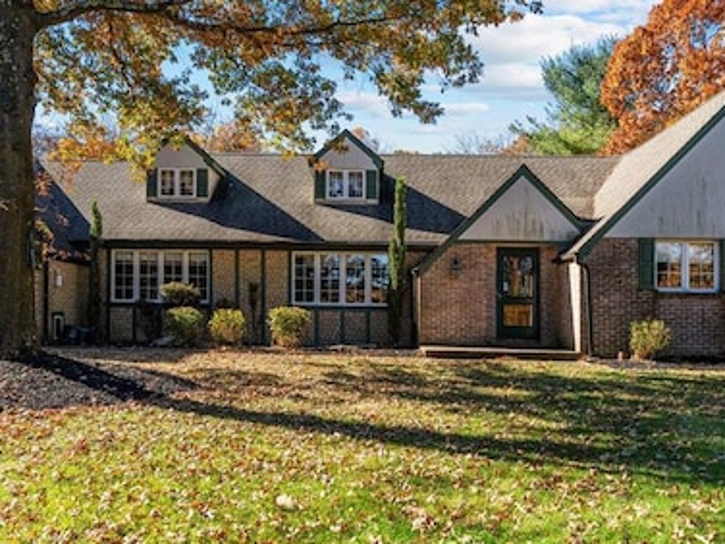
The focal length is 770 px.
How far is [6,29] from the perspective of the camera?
11715 mm

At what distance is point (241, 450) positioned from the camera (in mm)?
7581

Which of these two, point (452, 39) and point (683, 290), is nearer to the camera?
point (452, 39)

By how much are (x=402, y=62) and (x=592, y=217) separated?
30.1 ft

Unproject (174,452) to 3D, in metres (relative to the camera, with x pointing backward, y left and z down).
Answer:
(-7.47, 1.82, 1.74)

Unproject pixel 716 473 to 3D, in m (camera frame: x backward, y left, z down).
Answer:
(-7.02, -3.16, 1.79)

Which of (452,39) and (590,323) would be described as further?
(590,323)

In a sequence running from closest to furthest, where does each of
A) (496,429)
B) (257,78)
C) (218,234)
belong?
1. (496,429)
2. (257,78)
3. (218,234)

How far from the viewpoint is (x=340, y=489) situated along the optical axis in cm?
636

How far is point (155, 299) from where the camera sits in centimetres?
1973

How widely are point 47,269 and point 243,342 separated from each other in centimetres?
504

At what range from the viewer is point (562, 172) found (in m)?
22.2

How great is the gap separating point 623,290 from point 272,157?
37.0 ft

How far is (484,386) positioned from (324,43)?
6.15 m

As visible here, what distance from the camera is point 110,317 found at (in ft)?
64.6

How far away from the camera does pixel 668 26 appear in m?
32.7

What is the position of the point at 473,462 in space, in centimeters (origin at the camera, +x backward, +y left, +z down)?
(-732, -104, 178)

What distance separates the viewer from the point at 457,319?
18.1 metres

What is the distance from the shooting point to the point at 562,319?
17978 mm

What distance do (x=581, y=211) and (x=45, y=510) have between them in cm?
1675

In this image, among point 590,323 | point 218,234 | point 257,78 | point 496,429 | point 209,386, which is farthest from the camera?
point 218,234

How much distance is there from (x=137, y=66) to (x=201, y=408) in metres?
8.14

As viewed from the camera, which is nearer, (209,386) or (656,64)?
(209,386)
